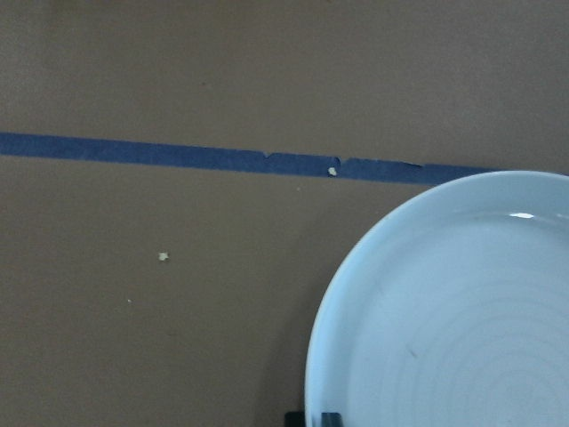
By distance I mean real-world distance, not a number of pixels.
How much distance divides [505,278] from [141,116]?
0.16 meters

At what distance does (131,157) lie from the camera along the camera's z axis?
0.559 feet

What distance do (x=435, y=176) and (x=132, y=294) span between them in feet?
0.44

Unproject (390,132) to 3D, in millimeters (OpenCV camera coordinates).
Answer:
(46, -36, 182)

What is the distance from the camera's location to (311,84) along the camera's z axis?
0.602 ft

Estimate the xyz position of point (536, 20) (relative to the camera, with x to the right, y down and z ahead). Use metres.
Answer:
(0.122, -0.095, 0.200)

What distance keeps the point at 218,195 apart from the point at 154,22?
0.276ft

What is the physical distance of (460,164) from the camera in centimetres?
18.2

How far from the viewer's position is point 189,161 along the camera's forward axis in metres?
0.17

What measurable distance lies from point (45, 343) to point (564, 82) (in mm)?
250

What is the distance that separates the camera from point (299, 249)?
168 millimetres

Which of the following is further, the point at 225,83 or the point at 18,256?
the point at 225,83

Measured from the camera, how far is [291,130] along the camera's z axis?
0.18 m

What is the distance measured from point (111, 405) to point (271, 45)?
16.1 centimetres

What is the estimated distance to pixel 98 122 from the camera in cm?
17.2

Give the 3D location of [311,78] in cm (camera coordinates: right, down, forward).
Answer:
(1.2, -6.1, 18.4)

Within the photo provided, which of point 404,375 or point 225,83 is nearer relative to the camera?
point 404,375

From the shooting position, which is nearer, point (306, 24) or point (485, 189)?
point (485, 189)

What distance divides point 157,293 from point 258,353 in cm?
4.5

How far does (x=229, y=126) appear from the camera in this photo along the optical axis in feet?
0.58

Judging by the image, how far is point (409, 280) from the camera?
16.4 cm
